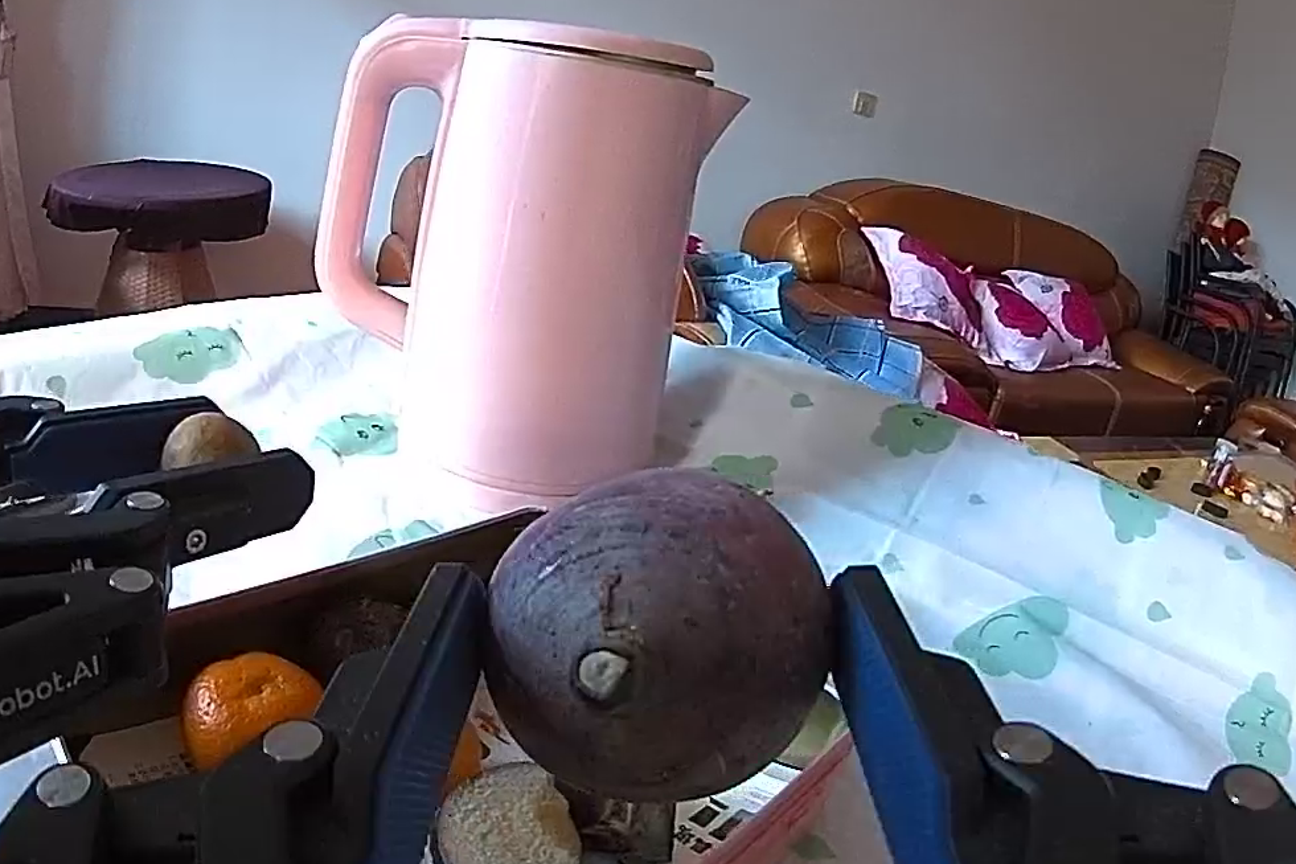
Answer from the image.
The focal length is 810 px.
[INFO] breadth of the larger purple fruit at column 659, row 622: 4.6 centimeters
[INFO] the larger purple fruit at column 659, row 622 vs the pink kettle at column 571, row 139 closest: the larger purple fruit
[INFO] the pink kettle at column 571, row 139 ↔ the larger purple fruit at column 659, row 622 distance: 27.5 centimeters
